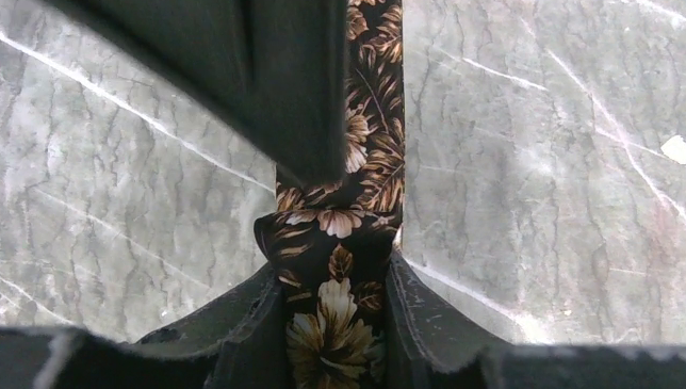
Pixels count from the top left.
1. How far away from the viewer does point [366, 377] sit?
4.5 inches
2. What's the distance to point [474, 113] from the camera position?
6.4 inches
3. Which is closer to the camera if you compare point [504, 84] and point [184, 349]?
point [184, 349]
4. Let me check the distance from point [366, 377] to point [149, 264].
3.6 inches
